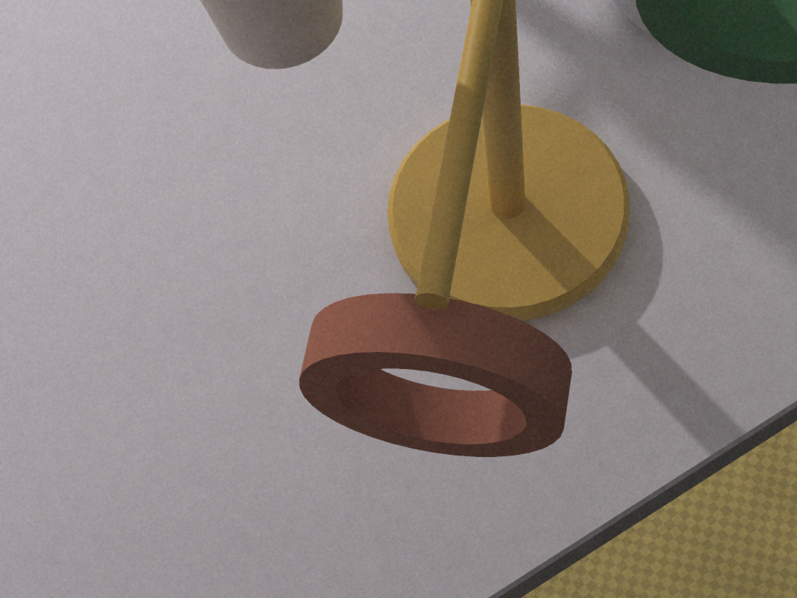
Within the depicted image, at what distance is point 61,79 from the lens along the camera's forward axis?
32.71 inches

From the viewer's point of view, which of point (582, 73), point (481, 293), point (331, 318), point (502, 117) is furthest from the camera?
point (582, 73)

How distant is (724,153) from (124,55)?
0.344 m

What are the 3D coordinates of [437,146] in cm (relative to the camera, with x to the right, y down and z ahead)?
(2.1, -8.1, 76.9)

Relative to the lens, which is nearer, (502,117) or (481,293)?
(502,117)

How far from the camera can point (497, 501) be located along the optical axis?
695 mm

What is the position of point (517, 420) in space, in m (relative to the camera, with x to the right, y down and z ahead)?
(0.048, 0.049, 0.581)

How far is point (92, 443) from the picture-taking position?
730mm

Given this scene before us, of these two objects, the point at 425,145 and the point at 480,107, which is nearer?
the point at 480,107

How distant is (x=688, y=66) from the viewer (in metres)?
0.791

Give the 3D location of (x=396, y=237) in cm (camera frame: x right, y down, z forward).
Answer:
(-0.1, -3.2, 74.8)

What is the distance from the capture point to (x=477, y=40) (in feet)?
1.849

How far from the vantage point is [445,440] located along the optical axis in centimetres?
60.0

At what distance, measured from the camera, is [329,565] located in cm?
68.9

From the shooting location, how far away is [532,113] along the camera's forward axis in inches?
30.38

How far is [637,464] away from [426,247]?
8.87 inches

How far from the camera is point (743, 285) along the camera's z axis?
0.731 metres

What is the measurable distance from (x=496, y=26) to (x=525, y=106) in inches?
8.10

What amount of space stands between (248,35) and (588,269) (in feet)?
0.793

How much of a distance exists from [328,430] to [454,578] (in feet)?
0.321

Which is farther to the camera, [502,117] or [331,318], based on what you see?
[502,117]

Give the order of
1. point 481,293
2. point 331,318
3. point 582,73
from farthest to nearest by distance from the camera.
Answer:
point 582,73
point 481,293
point 331,318

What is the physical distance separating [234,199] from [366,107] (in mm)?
90
